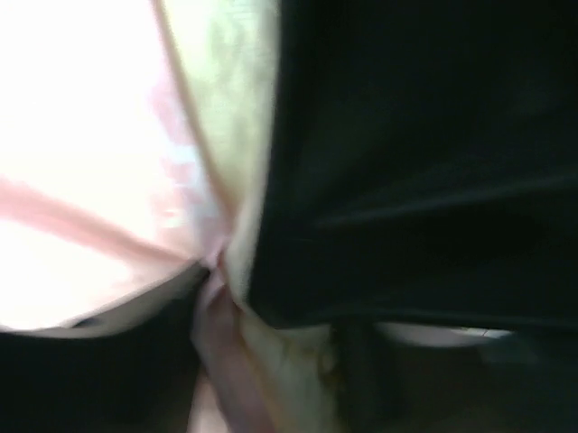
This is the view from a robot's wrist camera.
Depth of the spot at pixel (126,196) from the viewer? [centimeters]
13.2 cm or so.
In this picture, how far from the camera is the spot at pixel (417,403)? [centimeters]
The camera is 5.0 cm from the spot at pixel (417,403).
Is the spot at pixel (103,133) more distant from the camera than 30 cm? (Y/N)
N
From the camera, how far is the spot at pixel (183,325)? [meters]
I'd estimate 0.093 m.
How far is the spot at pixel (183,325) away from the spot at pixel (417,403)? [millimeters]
Just about 63 mm.
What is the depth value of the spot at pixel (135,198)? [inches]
Roughly 5.2 in from the viewpoint.
